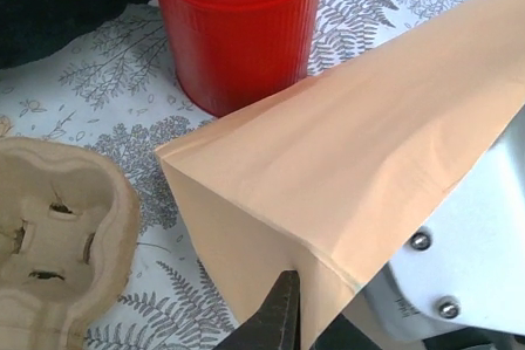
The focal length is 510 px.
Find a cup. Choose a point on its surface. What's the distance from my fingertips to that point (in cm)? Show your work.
Where the fingertips would meet: pixel (303, 276), depth ≈ 14.9 cm
Cup: pixel (237, 22), depth ≈ 28.2 cm
Forward = object depth − fingertip depth = 28.2 − 14.9 = 13.3 cm
Right of the fingertips ≈ -3.9 cm
Down from the fingertips ≈ -12.5 cm
Straight-line distance = √(forward² + right² + down²) = √(13.3² + (-3.9)² + (-12.5)²) = 18.7 cm
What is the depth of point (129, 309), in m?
0.35
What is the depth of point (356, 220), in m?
0.11
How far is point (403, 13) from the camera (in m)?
0.44
